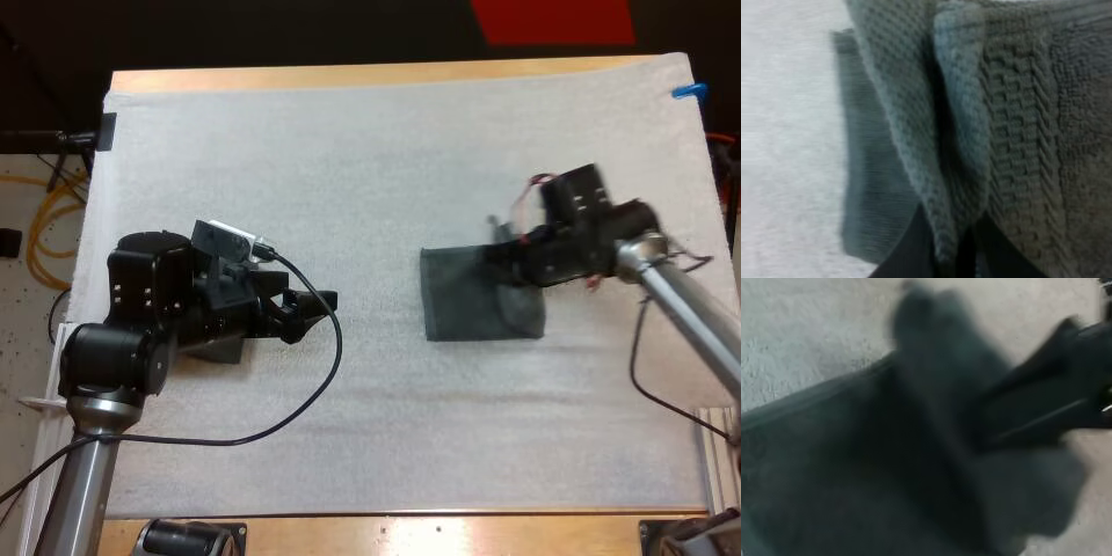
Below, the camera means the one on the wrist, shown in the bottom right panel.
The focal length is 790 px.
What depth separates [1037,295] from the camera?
620 mm

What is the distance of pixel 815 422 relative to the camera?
0.431m

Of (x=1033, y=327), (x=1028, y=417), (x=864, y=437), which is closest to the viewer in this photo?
(x=1028, y=417)

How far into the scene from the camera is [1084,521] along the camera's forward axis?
521 mm

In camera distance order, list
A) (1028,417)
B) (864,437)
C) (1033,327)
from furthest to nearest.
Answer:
1. (1033,327)
2. (864,437)
3. (1028,417)

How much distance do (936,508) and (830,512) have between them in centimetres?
6.7

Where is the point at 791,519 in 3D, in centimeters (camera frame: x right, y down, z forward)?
(-6.8, 5.1, 39.2)

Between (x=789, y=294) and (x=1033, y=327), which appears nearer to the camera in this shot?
(x=789, y=294)

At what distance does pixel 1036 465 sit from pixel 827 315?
0.158 m

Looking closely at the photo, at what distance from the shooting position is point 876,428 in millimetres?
449

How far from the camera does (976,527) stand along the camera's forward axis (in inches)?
17.88

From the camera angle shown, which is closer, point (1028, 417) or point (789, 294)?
point (1028, 417)

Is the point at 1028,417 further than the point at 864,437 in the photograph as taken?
No

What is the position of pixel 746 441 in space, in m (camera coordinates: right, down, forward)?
(-0.093, 0.012, 0.402)

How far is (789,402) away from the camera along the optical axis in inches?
16.99

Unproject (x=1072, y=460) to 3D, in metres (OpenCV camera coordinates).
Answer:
(0.096, 0.029, 0.529)

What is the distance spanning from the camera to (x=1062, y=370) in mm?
338

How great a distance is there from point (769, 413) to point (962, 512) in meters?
0.124

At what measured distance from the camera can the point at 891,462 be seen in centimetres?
44.1

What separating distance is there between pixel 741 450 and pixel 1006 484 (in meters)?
0.162

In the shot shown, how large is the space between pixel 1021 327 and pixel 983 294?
37 millimetres

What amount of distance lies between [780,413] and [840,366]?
63mm

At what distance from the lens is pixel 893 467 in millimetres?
440
